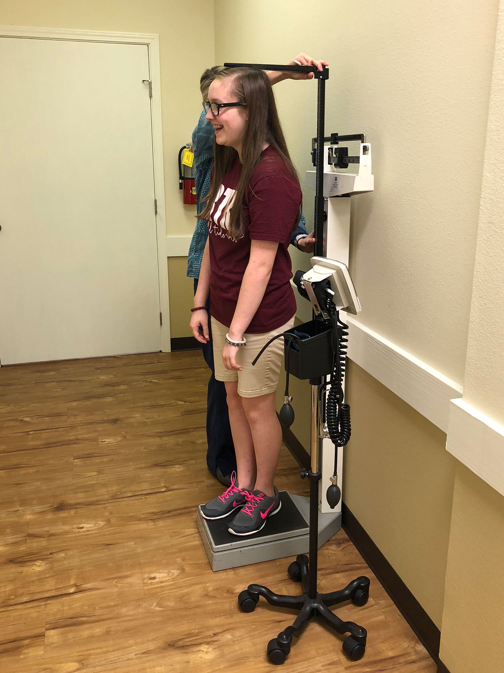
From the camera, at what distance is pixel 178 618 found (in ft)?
5.59

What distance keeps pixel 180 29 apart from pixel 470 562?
11.9ft

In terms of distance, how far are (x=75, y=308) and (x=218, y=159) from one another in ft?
7.85

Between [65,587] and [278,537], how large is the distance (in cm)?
71

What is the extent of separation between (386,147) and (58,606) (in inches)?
66.5

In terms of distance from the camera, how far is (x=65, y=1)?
3477mm

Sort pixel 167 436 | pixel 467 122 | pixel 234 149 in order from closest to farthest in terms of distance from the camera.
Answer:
1. pixel 467 122
2. pixel 234 149
3. pixel 167 436

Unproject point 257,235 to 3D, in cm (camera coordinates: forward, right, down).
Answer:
(160, 1, -29)

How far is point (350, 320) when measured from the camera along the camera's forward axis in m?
1.91

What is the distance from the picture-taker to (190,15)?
12.2 ft

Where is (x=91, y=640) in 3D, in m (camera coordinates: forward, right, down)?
(1.62, -0.46, 0.87)

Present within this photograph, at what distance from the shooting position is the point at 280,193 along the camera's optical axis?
1591 millimetres

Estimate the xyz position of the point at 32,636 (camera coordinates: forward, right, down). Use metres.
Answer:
(1.64, -0.63, 0.86)

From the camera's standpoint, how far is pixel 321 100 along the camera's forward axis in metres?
1.55

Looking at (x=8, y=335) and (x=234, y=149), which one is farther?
(x=8, y=335)

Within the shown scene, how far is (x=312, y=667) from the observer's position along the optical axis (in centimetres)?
153

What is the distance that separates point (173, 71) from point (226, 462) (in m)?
2.66

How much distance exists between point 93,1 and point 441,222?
3137 mm

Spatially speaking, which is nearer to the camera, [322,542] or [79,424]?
[322,542]

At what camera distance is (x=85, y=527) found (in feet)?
7.06

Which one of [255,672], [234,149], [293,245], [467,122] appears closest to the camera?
[467,122]

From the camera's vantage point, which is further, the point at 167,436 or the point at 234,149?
the point at 167,436

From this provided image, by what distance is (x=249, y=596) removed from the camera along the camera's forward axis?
5.61 feet
